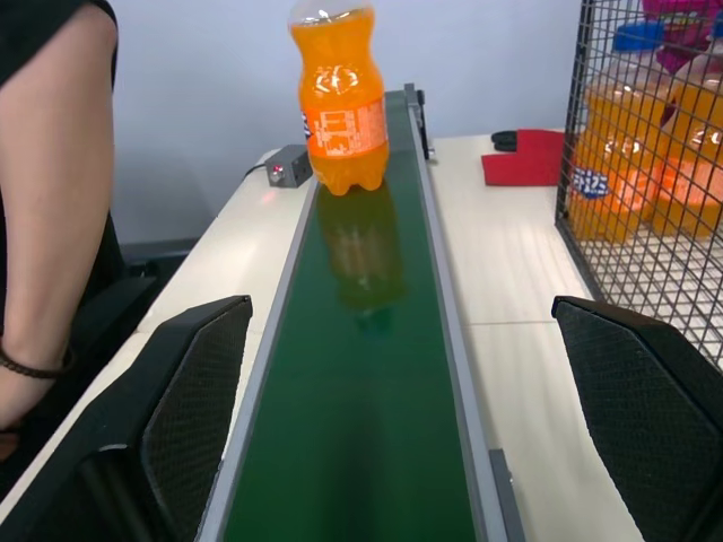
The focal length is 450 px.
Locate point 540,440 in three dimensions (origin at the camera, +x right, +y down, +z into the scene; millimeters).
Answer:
(92, 87, 227)

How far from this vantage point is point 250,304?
103 millimetres

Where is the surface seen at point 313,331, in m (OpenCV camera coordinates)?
(-0.023, 0.028, 0.211)

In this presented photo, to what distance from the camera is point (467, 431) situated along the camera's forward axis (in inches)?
6.18

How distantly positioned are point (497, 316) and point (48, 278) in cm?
37.3

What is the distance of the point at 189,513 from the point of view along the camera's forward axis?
0.066 metres

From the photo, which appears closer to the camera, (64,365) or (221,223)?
(64,365)

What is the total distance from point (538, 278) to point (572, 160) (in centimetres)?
10.2

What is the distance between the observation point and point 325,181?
14.01 inches

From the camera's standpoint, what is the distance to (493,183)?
48.0 centimetres

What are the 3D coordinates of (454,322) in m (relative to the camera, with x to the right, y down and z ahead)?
(0.042, 0.023, 0.205)

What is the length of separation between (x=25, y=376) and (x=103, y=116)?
9.19 inches

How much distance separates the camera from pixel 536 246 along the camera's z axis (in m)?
0.378

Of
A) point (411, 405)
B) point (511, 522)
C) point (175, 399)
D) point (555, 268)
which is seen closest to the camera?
point (175, 399)

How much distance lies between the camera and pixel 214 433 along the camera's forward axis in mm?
76

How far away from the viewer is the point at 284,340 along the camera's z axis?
20.9 cm

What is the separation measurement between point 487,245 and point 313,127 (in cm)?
17.7

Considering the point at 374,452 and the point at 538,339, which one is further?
the point at 538,339

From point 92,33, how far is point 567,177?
417mm

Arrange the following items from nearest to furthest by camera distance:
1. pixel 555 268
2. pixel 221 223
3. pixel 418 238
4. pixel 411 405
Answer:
1. pixel 411 405
2. pixel 418 238
3. pixel 555 268
4. pixel 221 223

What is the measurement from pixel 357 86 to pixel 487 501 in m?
0.277

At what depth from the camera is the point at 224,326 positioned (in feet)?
0.282

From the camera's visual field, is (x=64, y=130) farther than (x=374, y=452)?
Yes
